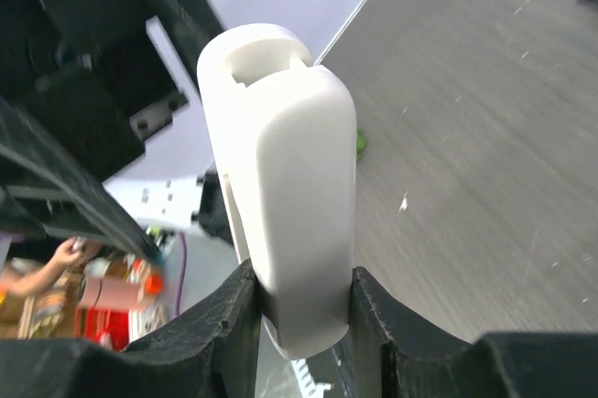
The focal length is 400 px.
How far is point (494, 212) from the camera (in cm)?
36.4
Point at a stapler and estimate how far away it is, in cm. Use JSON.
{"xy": [284, 165], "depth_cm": 8.5}
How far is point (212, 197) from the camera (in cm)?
46.2
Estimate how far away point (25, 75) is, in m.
0.164
